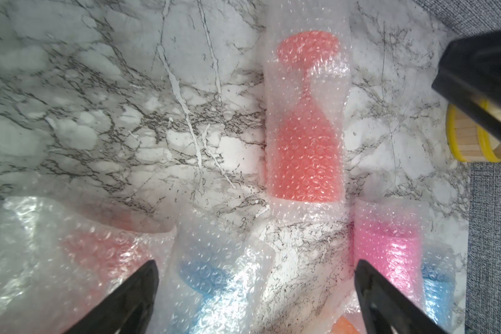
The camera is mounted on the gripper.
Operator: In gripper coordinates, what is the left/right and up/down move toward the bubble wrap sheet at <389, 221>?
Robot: To center the bubble wrap sheet at <389, 221> on the tool axis, the gripper moves 7.3 inches to the right and 4.5 inches down.
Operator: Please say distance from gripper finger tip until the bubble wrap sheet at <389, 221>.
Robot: Around 10.3 inches to the bubble wrap sheet at <389, 221>.
